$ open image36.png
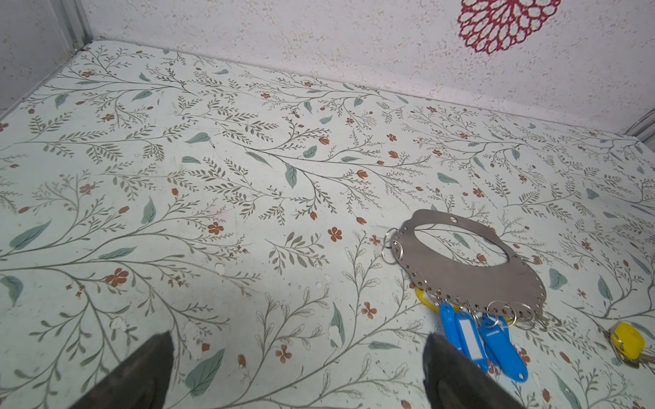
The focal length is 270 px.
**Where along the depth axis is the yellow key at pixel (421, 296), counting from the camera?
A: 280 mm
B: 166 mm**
A

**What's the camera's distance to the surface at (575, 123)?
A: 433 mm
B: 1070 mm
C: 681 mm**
C

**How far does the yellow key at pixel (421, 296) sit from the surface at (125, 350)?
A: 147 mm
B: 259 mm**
B

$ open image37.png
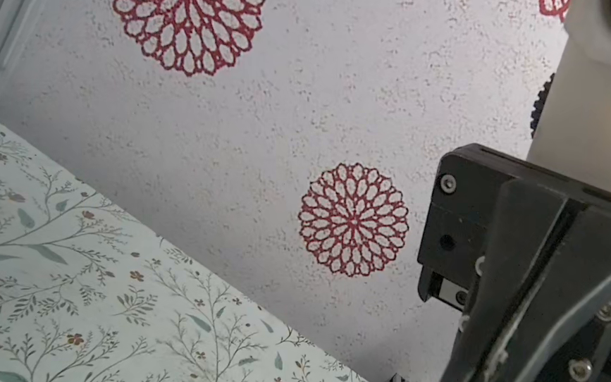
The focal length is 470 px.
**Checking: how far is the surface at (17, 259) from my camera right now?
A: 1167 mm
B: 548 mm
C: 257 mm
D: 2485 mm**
B

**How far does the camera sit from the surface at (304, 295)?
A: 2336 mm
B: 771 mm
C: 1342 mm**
B

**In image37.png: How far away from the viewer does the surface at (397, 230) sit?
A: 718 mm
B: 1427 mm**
A

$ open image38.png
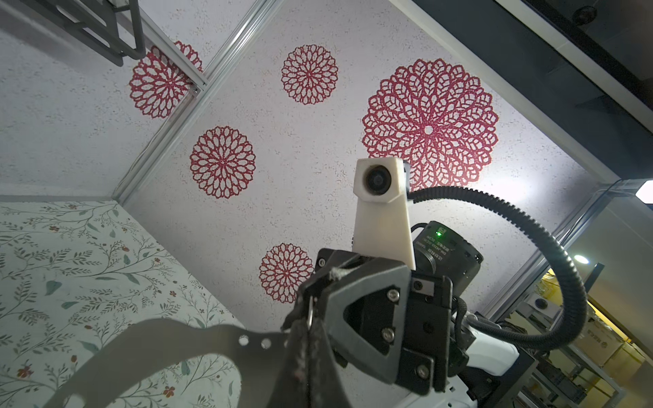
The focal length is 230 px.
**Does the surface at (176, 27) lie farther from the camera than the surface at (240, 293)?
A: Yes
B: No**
B

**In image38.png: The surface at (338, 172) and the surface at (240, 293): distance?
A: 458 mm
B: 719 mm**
A

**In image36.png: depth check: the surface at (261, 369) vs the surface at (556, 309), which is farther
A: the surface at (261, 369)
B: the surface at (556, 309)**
B

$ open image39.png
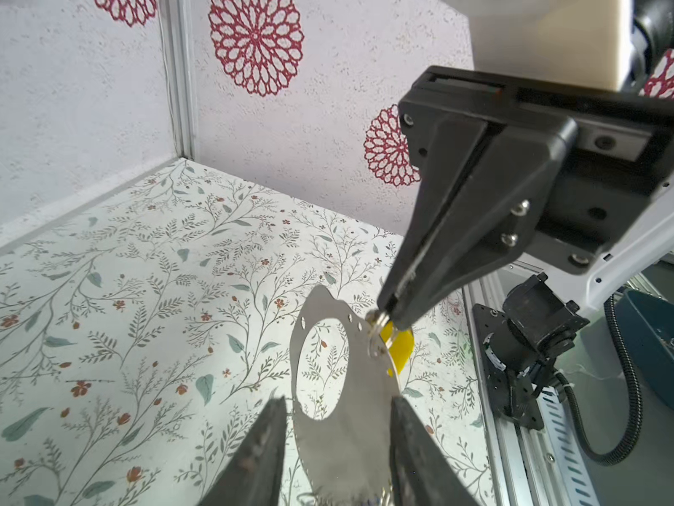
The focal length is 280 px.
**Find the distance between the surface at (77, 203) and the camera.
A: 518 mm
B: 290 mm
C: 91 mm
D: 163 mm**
A

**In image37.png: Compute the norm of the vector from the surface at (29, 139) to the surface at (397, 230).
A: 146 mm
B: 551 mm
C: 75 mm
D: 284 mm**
B

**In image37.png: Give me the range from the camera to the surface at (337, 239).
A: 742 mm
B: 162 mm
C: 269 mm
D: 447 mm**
A

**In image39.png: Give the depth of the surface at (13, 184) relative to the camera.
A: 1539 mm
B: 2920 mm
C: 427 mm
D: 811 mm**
C

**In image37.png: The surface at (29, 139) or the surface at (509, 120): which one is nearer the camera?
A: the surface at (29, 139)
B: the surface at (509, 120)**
B

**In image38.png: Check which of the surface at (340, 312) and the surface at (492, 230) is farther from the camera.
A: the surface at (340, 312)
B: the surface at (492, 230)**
B

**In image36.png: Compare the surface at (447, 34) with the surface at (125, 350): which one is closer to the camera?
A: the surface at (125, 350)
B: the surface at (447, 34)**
A

